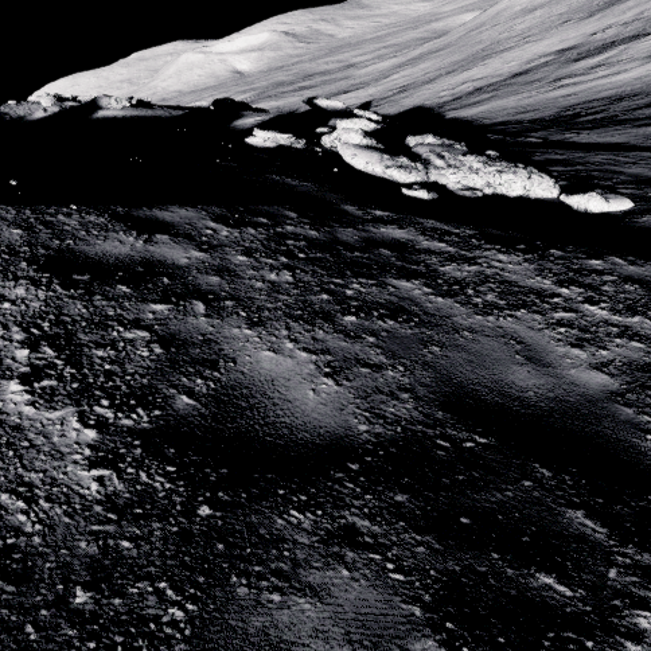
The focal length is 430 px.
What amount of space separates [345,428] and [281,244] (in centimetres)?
246

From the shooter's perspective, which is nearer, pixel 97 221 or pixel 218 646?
pixel 218 646

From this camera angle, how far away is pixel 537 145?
12149mm

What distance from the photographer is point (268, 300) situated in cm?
338

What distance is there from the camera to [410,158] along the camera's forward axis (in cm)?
795

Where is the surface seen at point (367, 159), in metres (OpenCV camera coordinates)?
(0.71, -2.79, 7.46)

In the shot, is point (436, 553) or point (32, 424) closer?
point (436, 553)

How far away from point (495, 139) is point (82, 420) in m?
14.6

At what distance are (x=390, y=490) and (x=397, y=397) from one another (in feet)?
2.28

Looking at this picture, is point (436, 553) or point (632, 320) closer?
point (436, 553)

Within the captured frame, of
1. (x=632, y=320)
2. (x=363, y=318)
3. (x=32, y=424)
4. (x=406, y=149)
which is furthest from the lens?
(x=406, y=149)

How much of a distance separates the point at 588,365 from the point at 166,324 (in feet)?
9.91

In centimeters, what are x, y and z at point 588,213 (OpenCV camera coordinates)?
(413, -175, 700)

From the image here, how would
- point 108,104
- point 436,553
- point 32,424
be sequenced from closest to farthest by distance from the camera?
point 436,553
point 32,424
point 108,104

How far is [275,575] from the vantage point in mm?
1634

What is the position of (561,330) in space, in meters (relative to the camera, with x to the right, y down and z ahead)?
(1.89, 0.05, 3.51)

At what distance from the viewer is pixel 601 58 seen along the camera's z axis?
1085 inches

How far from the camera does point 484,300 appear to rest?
3.83m

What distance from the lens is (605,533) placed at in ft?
6.37

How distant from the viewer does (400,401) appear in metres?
2.61

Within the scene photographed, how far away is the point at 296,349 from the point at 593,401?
198 cm

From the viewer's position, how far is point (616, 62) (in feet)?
84.2

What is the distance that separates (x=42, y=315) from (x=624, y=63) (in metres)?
31.8
